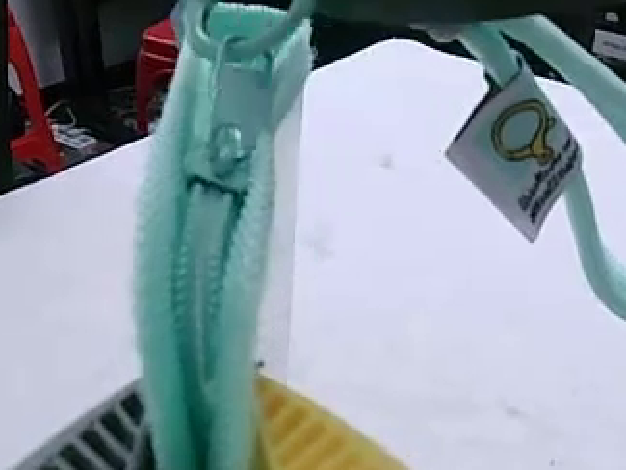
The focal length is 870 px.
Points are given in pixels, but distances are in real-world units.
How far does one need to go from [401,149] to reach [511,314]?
0.19m

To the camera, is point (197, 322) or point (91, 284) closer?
point (197, 322)

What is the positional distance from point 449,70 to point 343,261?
29.4cm

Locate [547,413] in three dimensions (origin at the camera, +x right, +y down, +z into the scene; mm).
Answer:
(103, 79, 394)

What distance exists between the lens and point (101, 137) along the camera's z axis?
2.47 metres

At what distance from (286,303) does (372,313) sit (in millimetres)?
46

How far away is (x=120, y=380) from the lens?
0.41 meters

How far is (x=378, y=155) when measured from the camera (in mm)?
604

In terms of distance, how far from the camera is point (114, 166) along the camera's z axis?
604mm

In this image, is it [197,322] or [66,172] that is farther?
[66,172]

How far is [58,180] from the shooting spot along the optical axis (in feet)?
1.94

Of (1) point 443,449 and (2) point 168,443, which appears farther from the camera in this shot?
(1) point 443,449

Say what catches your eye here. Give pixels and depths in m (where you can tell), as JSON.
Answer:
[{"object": "small tag", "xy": [517, 153]}, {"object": "zip", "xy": [199, 326], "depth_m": 0.114}]

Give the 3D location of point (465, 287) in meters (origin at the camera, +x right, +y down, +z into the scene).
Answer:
(0.081, 0.028, 0.474)

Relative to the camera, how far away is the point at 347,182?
0.57 metres

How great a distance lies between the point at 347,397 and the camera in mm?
403

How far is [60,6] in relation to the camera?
103.56 inches

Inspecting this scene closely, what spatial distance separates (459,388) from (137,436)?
0.31 m
